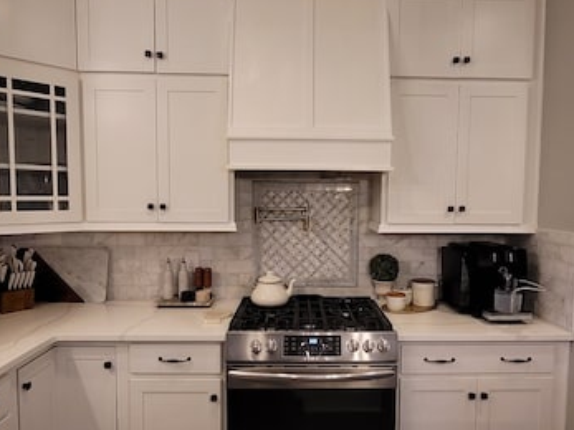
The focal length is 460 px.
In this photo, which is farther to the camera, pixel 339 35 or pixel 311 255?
pixel 311 255

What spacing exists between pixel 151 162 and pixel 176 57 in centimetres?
55

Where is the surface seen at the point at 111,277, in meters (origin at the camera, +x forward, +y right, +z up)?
(2.72, -1.03, -0.37)

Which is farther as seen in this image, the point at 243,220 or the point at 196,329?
the point at 243,220

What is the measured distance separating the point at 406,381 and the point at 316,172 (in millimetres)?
1244

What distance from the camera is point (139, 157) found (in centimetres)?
240

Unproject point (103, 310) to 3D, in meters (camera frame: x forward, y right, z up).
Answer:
(2.52, -1.00, -0.52)

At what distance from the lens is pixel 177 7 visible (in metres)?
2.35

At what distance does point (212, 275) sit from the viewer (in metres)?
2.72

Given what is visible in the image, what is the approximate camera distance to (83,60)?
2.35 meters

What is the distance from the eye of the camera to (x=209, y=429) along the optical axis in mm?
2109

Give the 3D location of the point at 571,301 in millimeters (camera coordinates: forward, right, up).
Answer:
(2101, 1337, -409)

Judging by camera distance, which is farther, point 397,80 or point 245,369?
point 397,80

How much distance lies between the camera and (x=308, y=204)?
2726 mm

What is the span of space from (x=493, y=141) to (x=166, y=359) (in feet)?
6.47

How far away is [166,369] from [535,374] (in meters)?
1.74

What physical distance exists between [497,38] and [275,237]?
160cm

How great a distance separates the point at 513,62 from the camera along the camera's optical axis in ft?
7.72

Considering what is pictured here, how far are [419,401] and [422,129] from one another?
1.36 m

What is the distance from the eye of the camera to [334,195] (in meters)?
2.73

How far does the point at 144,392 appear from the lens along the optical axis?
6.92ft
